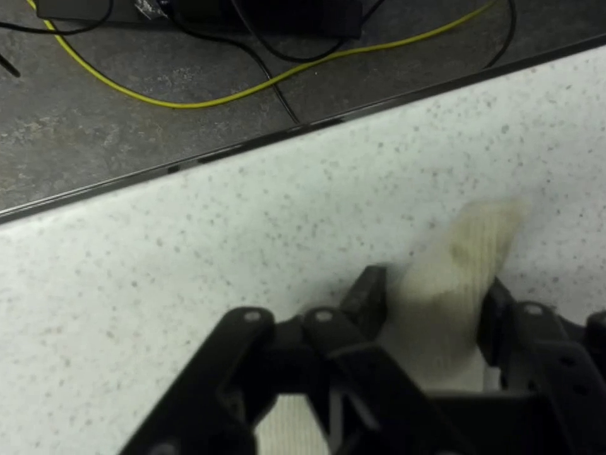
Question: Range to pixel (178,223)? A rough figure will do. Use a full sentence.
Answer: The estimated depth of pixel (178,223) from the camera is 16 cm.

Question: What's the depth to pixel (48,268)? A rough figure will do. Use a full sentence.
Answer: Seen from the camera, pixel (48,268) lies at a depth of 16 cm.

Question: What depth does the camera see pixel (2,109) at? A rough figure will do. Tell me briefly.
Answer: The distance between the lens and pixel (2,109) is 103 cm.

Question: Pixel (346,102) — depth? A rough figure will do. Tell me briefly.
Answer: The camera's distance to pixel (346,102) comes out to 105 cm.

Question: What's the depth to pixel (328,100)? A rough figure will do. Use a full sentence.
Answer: Seen from the camera, pixel (328,100) lies at a depth of 104 cm.

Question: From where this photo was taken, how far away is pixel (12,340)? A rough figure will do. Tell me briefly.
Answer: The distance from the camera to pixel (12,340) is 17 cm.

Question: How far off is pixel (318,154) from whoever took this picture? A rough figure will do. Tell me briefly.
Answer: Measured from the camera, pixel (318,154) is 16 cm away.

